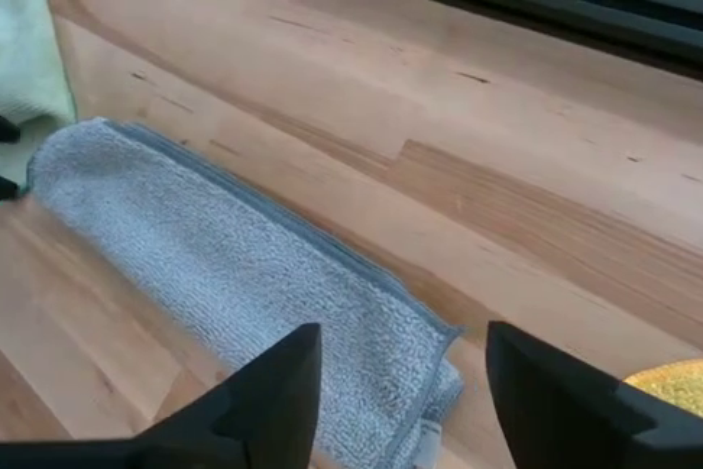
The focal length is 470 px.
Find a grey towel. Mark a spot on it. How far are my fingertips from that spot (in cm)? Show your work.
Where the fingertips would meet: at (407, 343), depth ≈ 10.9 cm
Grey towel: at (248, 274), depth ≈ 24.9 cm
Ahead = object depth − fingertip depth = 24.9 − 10.9 = 14.0 cm
Right of the fingertips ≈ -7.1 cm
Down from the fingertips ≈ -1.3 cm
Total distance = √(ahead² + right² + down²) = √(14.0² + (-7.1)² + (-1.3)²) = 15.8 cm
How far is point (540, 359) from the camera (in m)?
0.083
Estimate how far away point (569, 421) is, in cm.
7.1
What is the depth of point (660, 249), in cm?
18.8
